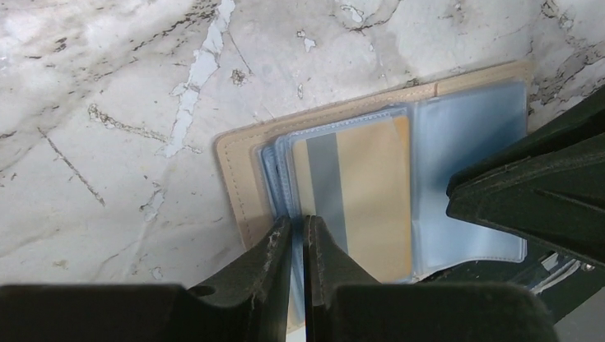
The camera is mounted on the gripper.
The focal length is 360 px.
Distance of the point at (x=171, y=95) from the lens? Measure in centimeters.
Maybe 13 centimeters.
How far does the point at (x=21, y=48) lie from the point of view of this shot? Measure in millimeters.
About 109 millimeters from the camera.
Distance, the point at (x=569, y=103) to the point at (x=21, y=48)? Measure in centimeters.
26 centimeters
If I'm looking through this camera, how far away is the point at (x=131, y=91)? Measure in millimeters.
That's 123 millimeters.
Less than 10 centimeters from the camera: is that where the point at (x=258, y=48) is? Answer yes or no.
no
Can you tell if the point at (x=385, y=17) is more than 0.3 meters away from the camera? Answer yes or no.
no
